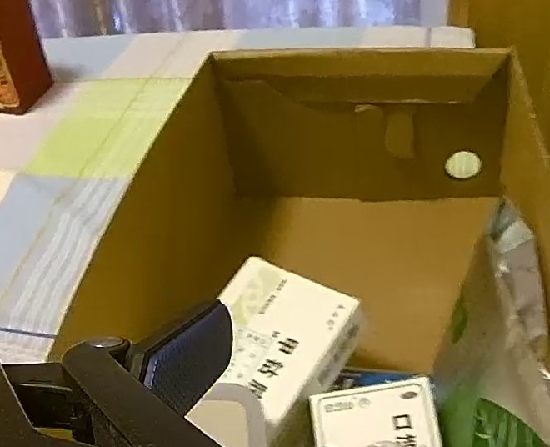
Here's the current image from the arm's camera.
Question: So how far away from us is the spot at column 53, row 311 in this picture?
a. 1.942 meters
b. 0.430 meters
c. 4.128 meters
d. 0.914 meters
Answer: b

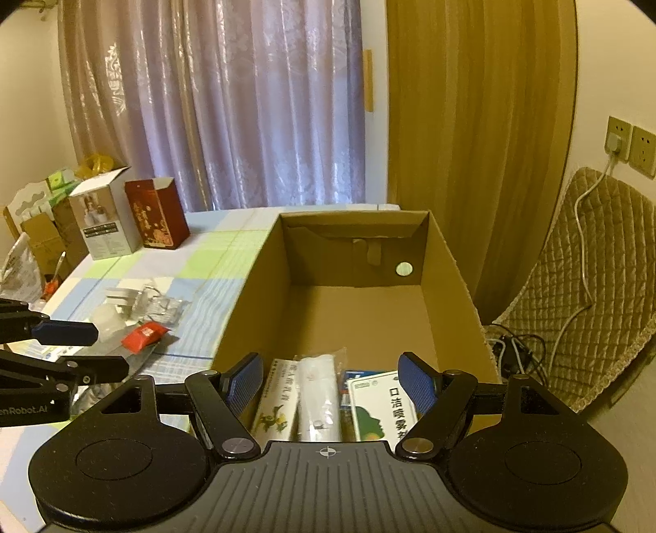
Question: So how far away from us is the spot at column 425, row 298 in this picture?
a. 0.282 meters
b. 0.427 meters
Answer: b

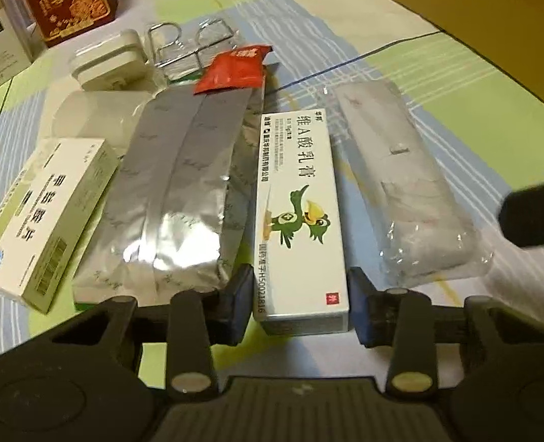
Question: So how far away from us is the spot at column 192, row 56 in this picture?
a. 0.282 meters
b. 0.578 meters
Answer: a

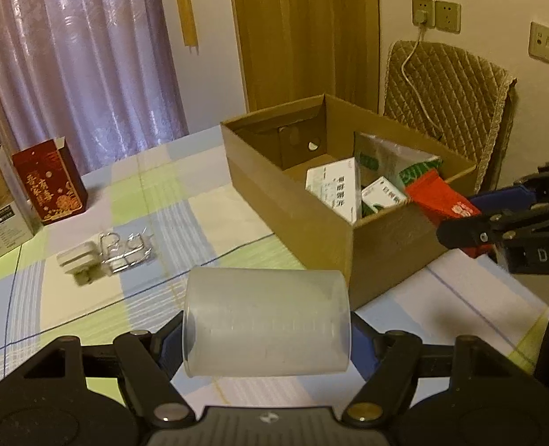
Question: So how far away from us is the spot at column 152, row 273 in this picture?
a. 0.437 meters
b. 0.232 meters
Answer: a

